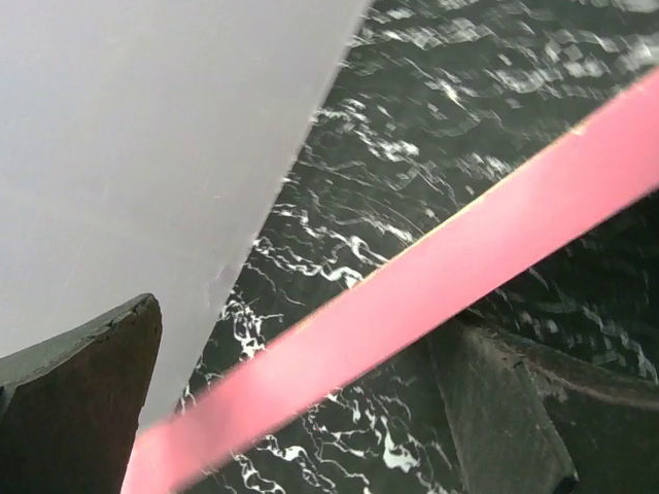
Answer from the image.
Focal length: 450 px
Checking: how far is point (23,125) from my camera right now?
43.5 cm
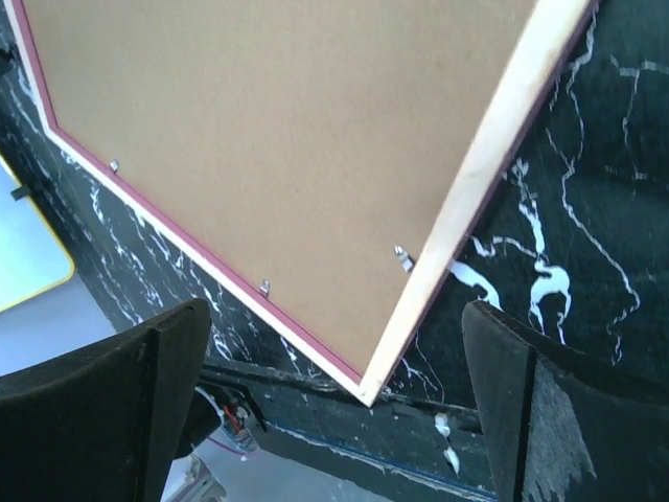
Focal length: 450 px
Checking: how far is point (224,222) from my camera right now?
37.6 cm
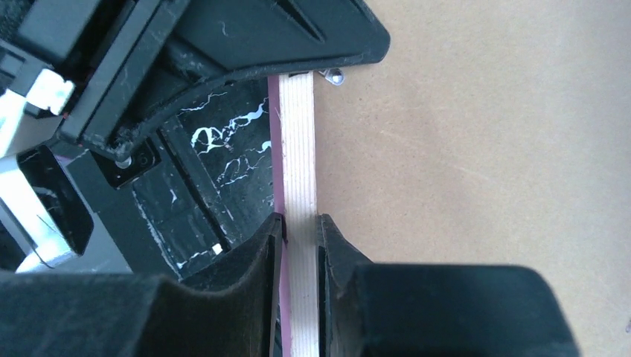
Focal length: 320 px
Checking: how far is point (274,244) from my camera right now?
10.2 cm
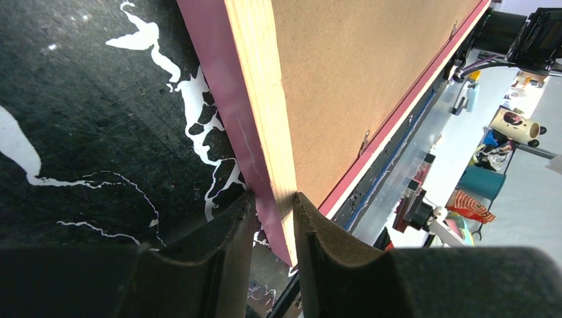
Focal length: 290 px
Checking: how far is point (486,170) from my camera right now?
233.5 cm
